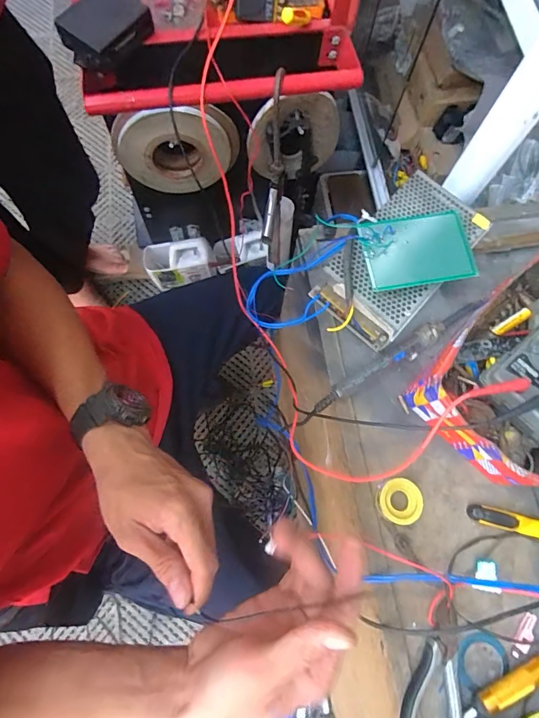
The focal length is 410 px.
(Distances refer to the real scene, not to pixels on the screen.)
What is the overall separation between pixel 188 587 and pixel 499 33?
0.975 meters

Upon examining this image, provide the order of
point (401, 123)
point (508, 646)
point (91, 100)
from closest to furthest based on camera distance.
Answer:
1. point (508, 646)
2. point (91, 100)
3. point (401, 123)

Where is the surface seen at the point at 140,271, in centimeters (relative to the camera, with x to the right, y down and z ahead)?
(-38.3, -25.9, 120.2)

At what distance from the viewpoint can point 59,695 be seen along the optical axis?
29.9 cm

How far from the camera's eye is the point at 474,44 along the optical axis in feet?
2.428

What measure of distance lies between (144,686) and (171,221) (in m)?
0.763

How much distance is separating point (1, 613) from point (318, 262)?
0.566 metres

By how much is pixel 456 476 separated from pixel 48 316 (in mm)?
471

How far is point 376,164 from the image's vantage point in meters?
0.883

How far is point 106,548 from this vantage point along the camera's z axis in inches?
21.64

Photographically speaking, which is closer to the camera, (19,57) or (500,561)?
(500,561)

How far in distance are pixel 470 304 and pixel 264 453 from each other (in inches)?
28.35

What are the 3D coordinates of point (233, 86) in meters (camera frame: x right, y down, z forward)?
(-0.044, -0.332, 0.495)

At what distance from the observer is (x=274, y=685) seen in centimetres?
24.3

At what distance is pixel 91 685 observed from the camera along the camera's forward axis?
30.1 centimetres

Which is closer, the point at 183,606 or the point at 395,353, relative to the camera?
the point at 183,606

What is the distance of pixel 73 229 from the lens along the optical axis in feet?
3.418

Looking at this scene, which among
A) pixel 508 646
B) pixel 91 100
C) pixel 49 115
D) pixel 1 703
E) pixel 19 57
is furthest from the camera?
pixel 49 115

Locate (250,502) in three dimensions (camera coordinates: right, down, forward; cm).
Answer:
(-4.9, 36.9, 104.0)

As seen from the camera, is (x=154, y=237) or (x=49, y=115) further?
(x=154, y=237)

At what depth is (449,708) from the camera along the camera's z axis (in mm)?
388

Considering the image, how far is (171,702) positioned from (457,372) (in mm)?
400

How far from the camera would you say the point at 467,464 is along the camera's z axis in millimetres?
467
